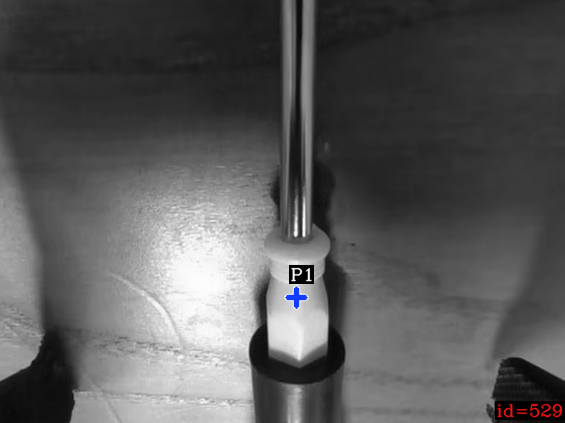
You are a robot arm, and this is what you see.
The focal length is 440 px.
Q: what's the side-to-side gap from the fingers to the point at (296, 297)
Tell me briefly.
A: Estimate: 3 millimeters right.
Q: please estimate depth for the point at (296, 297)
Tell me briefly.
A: Looks like 72 millimeters.
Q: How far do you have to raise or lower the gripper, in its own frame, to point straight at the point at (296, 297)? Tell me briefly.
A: 32 millimeters up.
